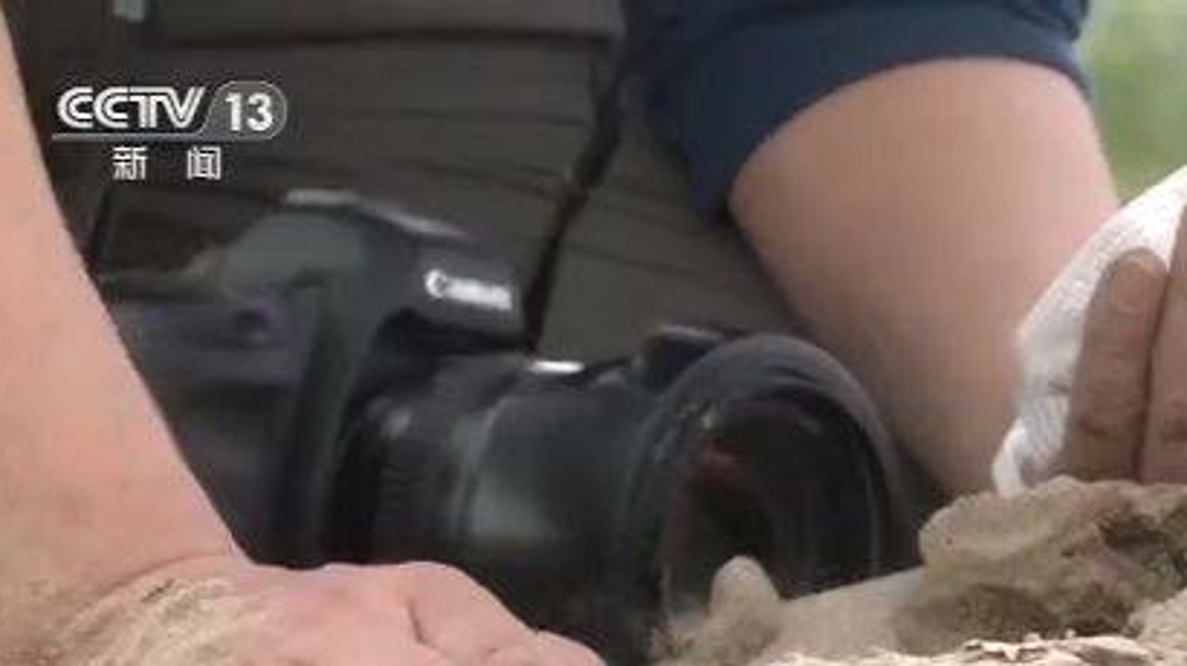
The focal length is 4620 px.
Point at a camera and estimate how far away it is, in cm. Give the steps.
Pixel: (499, 435)
Opposite edges: (117, 319), (910, 540)
Apparent span = sqrt((910 - 117)^2 + (540 - 319)^2) = 823 px
Real span ≈ 18.4 cm
Distance = focal length * real span / apparent span = 4620 * 18.4 / 823 = 103.3 cm
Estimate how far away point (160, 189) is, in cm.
100.6
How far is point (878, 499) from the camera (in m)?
1.138
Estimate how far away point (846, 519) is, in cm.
113.4
